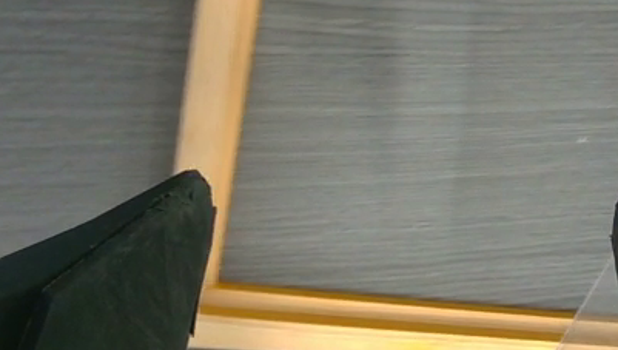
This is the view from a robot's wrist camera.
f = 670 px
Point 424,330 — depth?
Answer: 302 mm
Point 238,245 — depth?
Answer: 300 mm
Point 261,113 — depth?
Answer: 284 mm
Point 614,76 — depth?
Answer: 284 mm
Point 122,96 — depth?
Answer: 279 mm
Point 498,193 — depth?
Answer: 299 mm
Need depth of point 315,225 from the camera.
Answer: 299 mm
